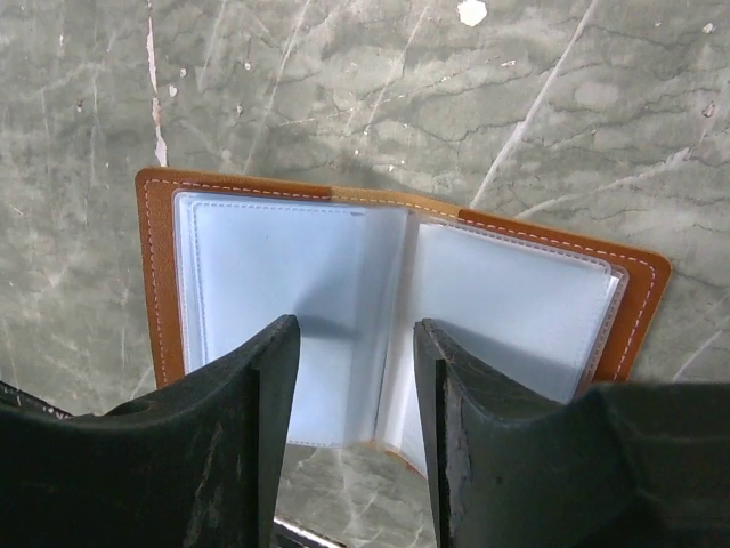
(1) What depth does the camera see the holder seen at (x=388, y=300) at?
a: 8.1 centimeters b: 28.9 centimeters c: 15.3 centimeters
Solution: c
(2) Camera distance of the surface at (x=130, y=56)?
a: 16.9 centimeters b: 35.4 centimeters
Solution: a
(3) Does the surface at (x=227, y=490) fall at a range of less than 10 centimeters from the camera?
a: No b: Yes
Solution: b
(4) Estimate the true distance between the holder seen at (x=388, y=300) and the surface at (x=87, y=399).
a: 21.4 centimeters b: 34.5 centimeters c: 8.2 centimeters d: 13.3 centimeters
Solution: a
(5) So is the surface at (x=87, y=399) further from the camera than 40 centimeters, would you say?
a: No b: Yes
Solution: a
